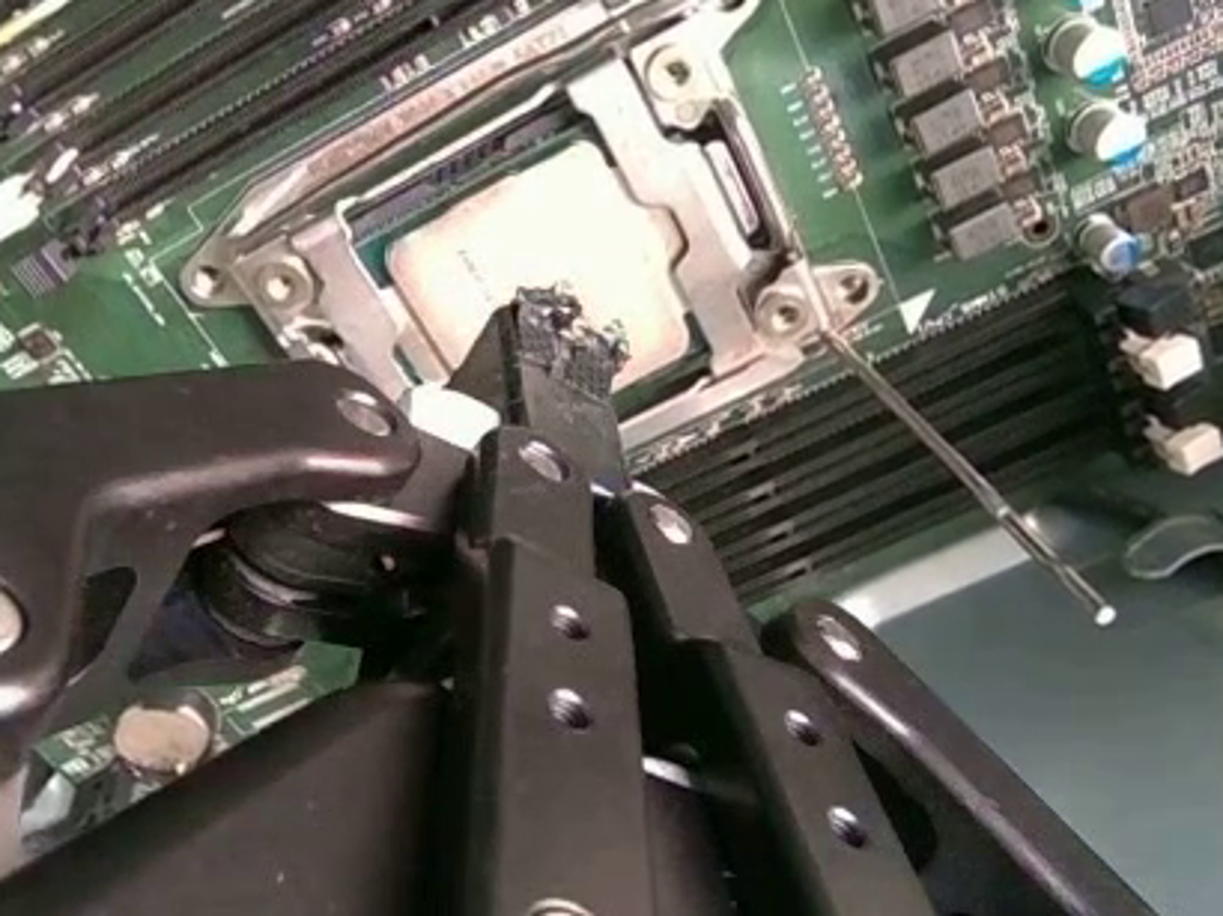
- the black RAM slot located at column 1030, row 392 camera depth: 8.4 inches
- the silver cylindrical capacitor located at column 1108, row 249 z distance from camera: 7.5 inches
